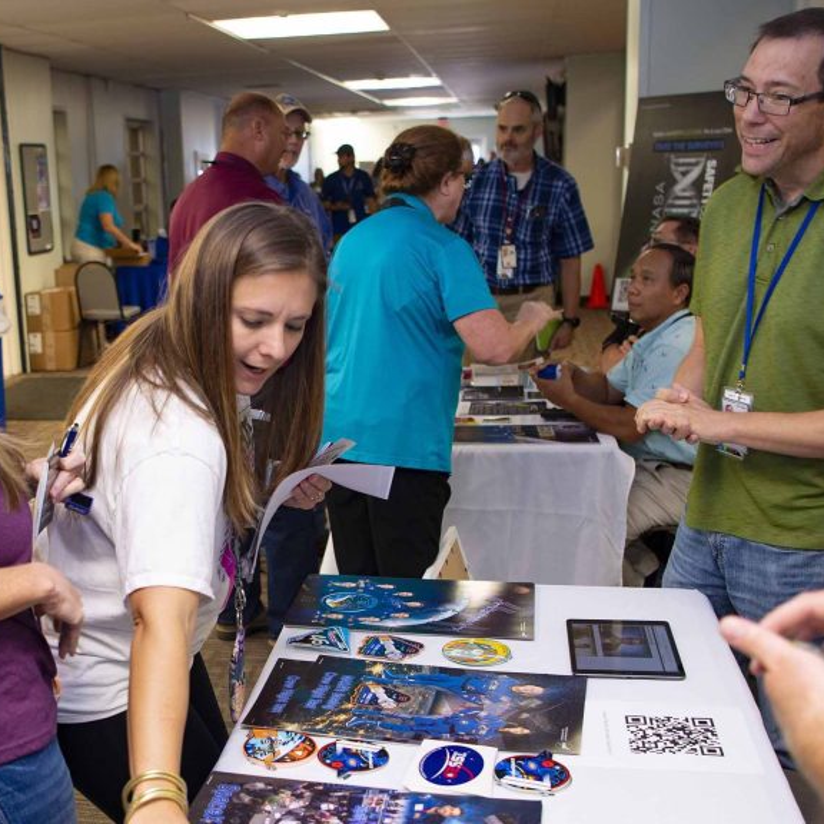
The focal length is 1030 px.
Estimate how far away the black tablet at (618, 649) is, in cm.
156.2
